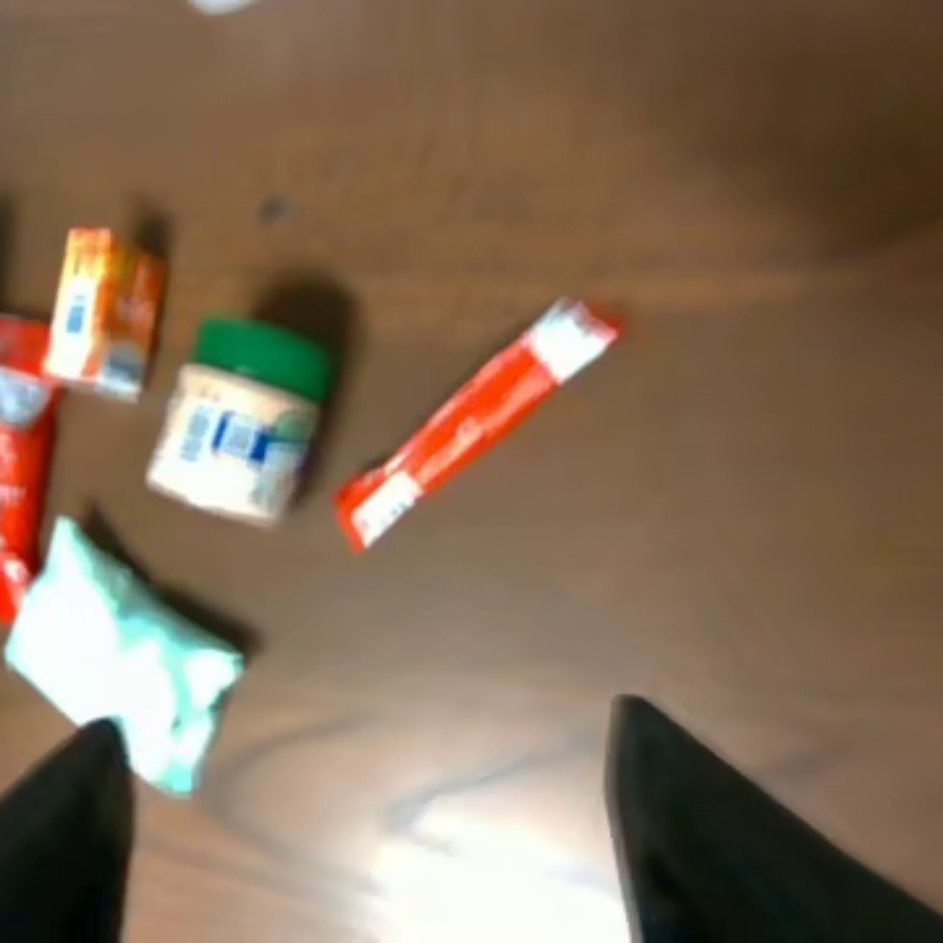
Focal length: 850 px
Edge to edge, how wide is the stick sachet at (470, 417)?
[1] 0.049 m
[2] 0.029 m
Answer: 2
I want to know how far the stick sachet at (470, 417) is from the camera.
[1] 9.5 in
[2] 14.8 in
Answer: 2
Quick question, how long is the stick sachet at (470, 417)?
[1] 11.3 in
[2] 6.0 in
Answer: 2
